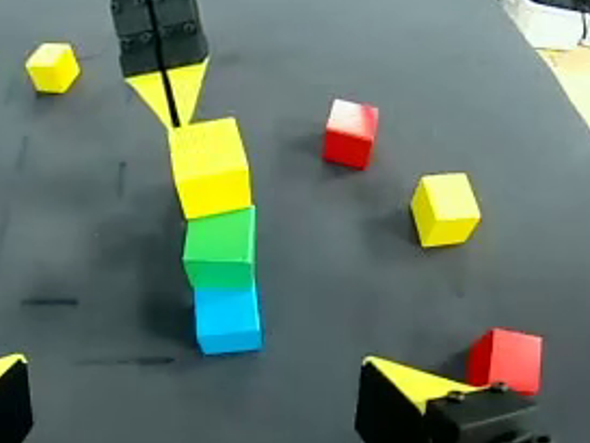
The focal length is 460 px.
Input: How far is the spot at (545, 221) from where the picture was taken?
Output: 28.1 cm
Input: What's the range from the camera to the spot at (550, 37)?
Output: 159.8 cm
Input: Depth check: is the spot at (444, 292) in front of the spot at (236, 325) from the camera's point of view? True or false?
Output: false
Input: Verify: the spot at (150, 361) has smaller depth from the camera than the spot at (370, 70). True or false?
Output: true
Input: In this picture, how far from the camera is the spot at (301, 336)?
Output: 23.6 cm
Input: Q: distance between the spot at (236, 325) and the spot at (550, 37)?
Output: 196.5 cm
